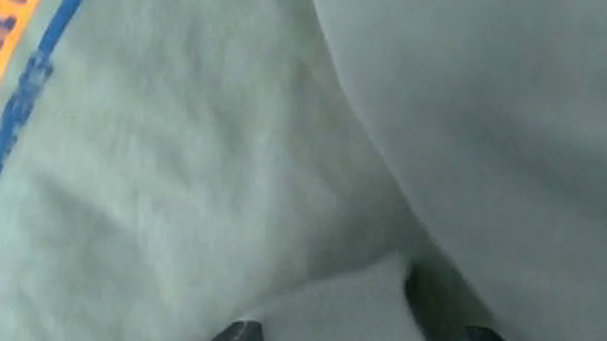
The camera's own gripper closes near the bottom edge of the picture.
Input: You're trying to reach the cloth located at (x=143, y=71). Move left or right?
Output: left
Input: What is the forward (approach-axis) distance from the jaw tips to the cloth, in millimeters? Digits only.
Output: 43
